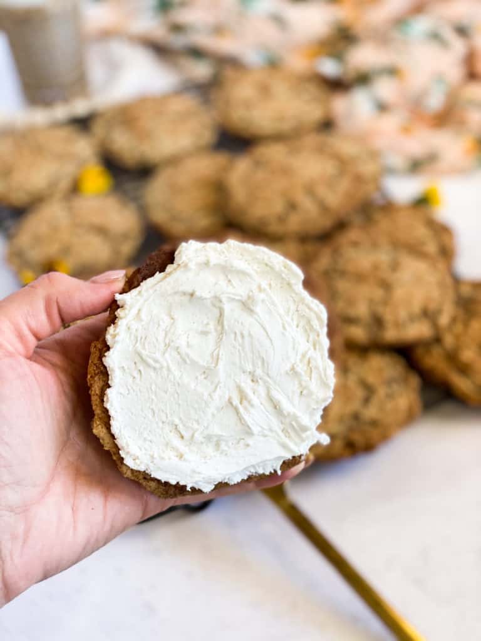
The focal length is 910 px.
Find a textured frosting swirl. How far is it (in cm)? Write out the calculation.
Position in the image: (217, 367)
Opposite edges: (169, 481), (267, 250)
Apparent size = √((267 − 169)² + (481 − 250)²) = 251 px
Real size ≈ 7.9 cm
Depth = focal length × real size ÷ apparent size = 910 × 7.9 ÷ 251 = 28.6 cm
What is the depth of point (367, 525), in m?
0.393
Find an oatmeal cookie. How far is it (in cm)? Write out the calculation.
Position in the image: (103, 384)
Opposite edges: (128, 278), (157, 496)
Apparent size = √((157 − 128)² + (496 − 278)²) = 220 px
Real size ≈ 7.0 cm
Depth = focal length × real size ÷ apparent size = 910 × 7.0 ÷ 220 = 29.0 cm
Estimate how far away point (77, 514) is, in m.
0.301
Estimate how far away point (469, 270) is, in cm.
50.6
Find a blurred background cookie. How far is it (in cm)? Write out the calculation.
Position in the image: (298, 186)
Opposite edges: (228, 199), (379, 171)
Apparent size = √((379 − 228)² + (199 − 171)²) = 154 px
Real size ≈ 8.3 cm
Depth = focal length × real size ÷ apparent size = 910 × 8.3 ÷ 154 = 49.0 cm
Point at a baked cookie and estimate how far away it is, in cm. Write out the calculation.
Position in the image: (203, 371)
Opposite edges: (176, 496), (218, 246)
Apparent size = √((218 − 176)² + (496 − 246)²) = 254 px
Real size ≈ 8.0 cm
Depth = focal length × real size ÷ apparent size = 910 × 8.0 ÷ 254 = 28.7 cm
